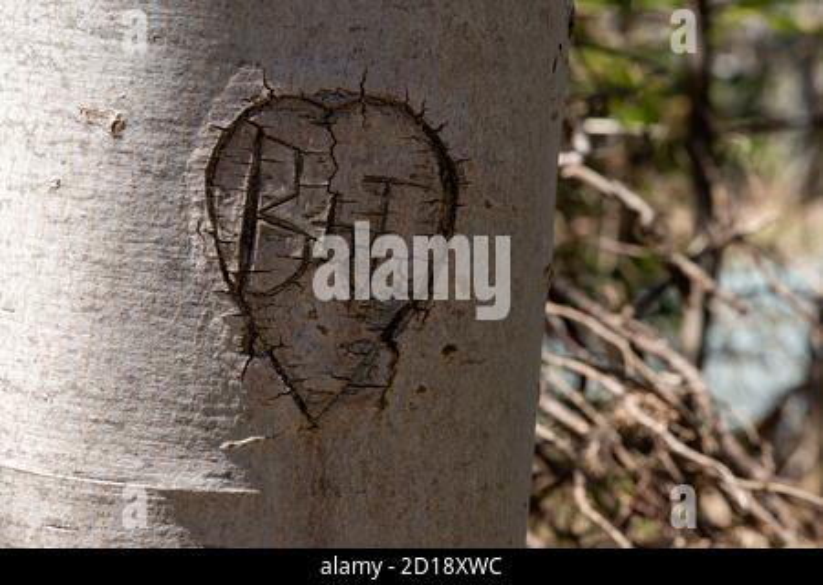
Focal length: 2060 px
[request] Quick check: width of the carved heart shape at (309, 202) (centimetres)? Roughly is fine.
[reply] Maybe 12cm.
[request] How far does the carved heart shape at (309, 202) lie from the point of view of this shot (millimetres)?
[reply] I'd say 990mm.
